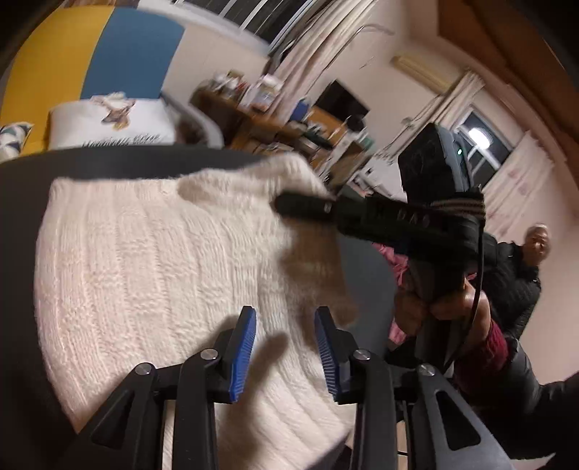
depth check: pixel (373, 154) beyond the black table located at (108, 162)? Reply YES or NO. YES.
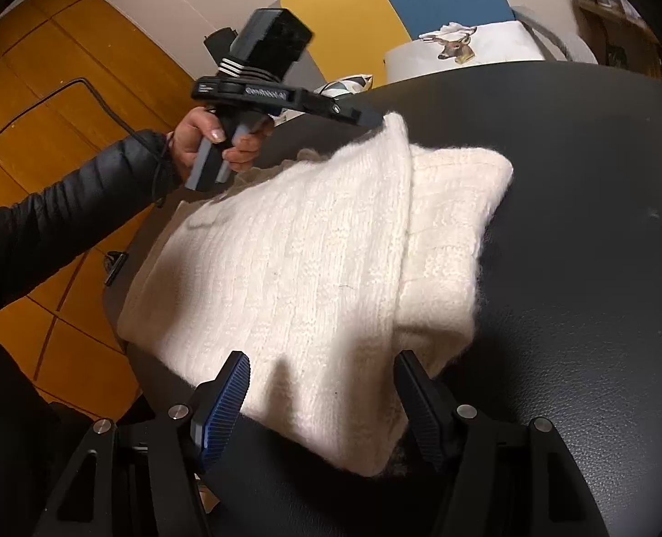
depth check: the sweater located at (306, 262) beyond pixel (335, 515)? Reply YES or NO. YES.
